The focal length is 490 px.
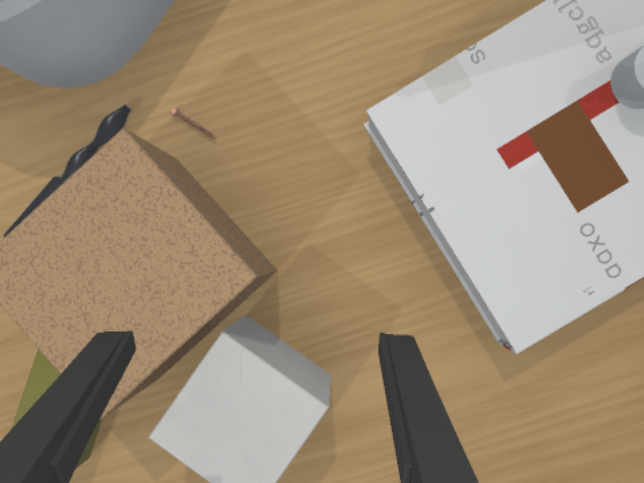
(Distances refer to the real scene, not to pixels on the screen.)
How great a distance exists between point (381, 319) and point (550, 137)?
4.84 inches

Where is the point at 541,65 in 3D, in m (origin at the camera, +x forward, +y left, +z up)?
(0.235, -0.105, 0.085)

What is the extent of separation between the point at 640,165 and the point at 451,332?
0.121m

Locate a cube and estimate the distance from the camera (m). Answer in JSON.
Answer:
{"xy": [244, 408], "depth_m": 0.206}

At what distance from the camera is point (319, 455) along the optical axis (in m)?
0.260

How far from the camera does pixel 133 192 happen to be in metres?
0.197

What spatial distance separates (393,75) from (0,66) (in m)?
0.218

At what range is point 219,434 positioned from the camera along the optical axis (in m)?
0.206

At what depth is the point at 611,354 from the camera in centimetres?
25.7

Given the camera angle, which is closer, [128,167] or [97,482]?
[128,167]

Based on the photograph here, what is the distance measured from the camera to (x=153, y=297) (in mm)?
196

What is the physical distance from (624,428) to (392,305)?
0.446ft

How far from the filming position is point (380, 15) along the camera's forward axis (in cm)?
26.4

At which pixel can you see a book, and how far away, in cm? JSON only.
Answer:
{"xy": [572, 156], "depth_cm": 23.3}

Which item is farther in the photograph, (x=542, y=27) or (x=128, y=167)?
(x=542, y=27)

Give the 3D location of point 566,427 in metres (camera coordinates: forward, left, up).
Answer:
(0.257, -0.128, -0.097)

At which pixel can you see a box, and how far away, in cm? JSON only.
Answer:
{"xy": [124, 263], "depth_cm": 19.6}

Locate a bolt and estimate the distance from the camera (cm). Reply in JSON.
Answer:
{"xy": [192, 122], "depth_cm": 26.3}

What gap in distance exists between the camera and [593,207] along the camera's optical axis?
233mm

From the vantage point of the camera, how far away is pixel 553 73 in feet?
0.769

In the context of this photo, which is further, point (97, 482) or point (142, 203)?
point (97, 482)
